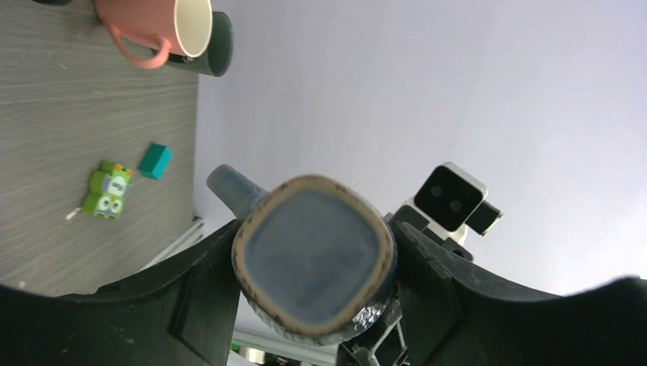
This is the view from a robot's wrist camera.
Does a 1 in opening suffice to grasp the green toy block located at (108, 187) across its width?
Nope
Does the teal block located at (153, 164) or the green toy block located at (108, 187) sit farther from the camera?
The teal block is deeper.
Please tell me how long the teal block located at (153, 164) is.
Somewhere around 2.1 in.
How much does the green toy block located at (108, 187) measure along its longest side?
I'd put the green toy block located at (108, 187) at 2.7 in.
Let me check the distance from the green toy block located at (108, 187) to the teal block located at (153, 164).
Straight line: 3.5 in.
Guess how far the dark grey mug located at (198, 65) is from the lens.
About 18.2 in from the camera.
